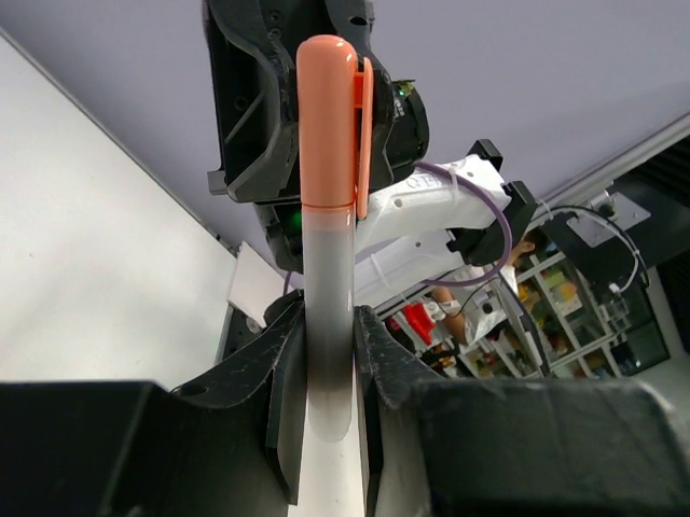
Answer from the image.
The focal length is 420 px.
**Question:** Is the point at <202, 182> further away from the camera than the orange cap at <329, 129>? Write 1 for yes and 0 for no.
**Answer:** 1

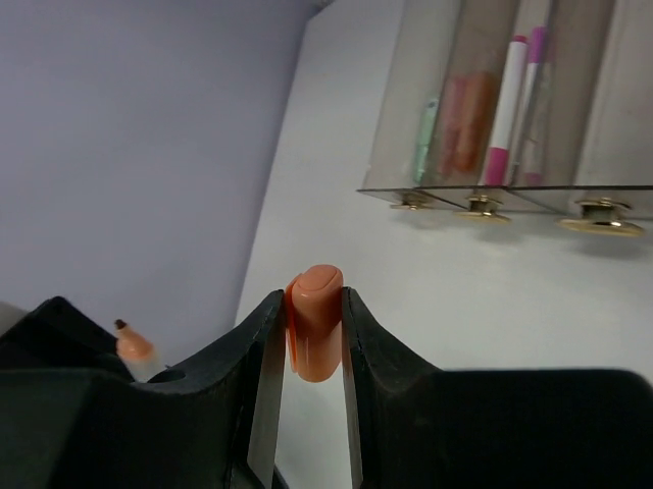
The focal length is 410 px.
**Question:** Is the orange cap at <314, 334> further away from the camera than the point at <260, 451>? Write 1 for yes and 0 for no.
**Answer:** 1

